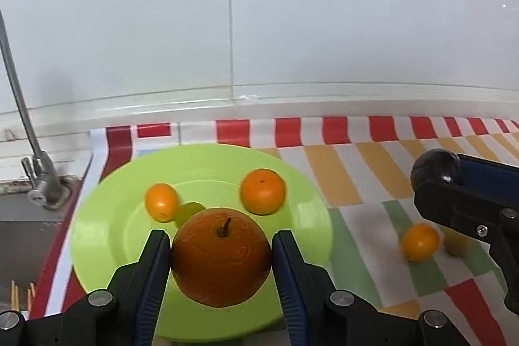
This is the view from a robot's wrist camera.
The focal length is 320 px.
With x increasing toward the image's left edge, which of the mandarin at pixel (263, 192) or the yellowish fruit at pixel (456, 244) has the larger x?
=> the mandarin
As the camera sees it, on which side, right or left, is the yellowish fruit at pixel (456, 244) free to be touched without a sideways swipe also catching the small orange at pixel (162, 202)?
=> right
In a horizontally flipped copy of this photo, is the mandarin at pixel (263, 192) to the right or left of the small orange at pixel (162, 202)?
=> left
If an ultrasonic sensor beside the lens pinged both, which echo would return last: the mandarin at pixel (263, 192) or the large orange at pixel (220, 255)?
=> the mandarin
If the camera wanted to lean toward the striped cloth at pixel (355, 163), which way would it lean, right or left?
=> right
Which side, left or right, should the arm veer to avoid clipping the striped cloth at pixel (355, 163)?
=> left
